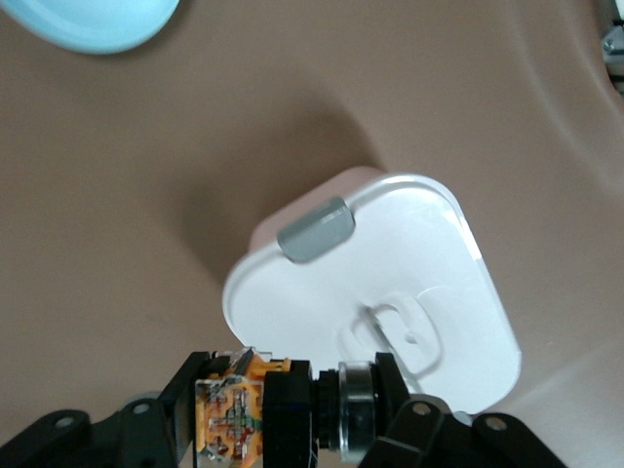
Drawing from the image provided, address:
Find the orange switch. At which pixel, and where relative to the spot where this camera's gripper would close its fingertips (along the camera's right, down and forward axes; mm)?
(234, 417), offset (-17, -2, -38)

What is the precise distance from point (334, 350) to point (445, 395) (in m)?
0.155

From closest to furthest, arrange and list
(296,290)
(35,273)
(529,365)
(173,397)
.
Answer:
(173,397)
(296,290)
(35,273)
(529,365)

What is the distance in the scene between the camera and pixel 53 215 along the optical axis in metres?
0.429

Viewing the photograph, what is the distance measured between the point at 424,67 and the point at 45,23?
0.380 metres

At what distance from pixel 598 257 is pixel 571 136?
214mm

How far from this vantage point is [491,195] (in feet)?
1.654

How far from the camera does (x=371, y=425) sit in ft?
0.410

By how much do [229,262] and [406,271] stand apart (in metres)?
0.239

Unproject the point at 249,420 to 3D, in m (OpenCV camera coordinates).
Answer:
(-0.022, 0.061, 0.126)

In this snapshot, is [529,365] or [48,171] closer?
[48,171]

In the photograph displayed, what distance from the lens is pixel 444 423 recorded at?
0.355 feet

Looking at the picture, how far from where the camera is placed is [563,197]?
523 mm

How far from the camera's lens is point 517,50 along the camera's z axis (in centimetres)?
43.2

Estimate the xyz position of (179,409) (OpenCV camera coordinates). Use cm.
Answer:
(-4.4, 5.5, 12.1)

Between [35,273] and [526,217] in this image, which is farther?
[526,217]

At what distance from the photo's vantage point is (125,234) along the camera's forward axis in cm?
45.0

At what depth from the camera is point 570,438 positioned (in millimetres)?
769
